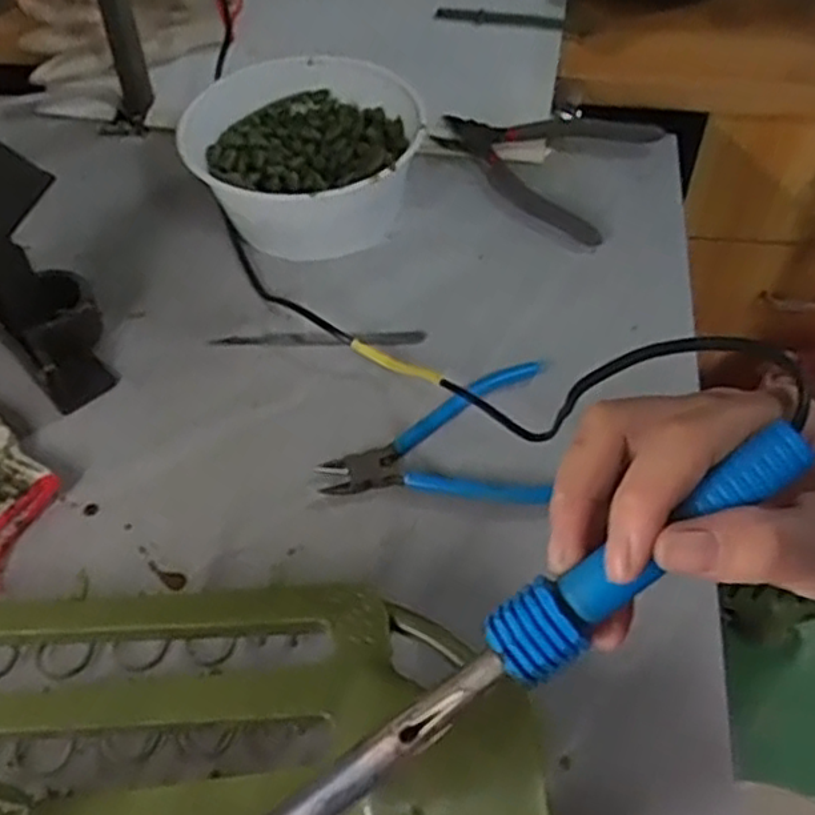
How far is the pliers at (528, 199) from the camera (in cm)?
66.8
